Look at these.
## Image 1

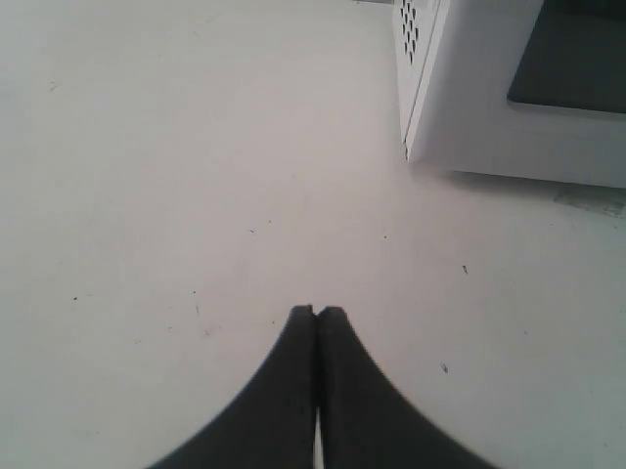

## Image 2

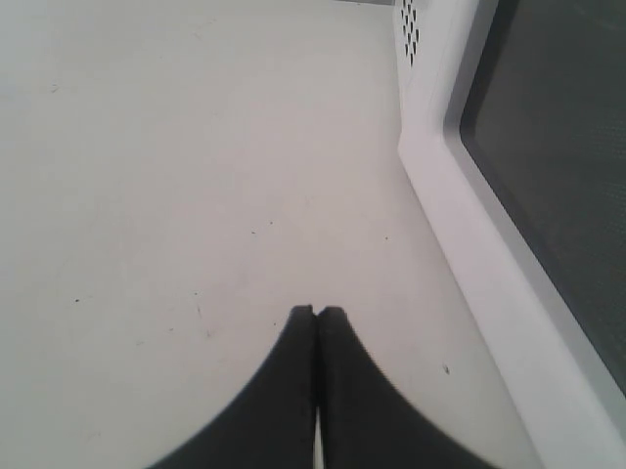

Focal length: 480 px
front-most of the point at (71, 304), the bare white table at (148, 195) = point at (71, 304)
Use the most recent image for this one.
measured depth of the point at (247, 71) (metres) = 0.491
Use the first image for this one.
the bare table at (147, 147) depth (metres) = 0.382
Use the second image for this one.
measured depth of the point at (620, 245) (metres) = 0.171
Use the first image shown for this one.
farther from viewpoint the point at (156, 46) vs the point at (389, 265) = point at (156, 46)
